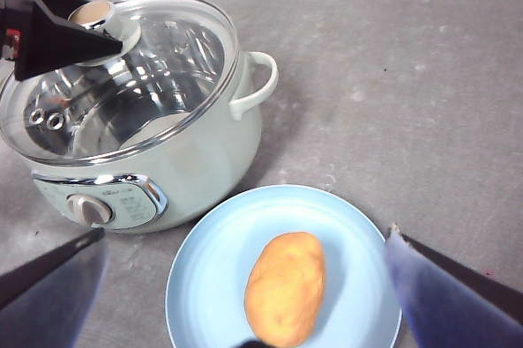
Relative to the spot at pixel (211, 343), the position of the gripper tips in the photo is higher.
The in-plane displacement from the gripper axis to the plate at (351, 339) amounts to 3.3 inches right and 7.1 inches down.
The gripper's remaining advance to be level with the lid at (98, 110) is 14.0 inches.
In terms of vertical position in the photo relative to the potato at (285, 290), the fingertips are further up.
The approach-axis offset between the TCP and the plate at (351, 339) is 5.3 inches.
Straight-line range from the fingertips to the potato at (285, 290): 7.3 inches.
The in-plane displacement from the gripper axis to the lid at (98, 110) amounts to 7.0 inches left and 1.7 inches down.
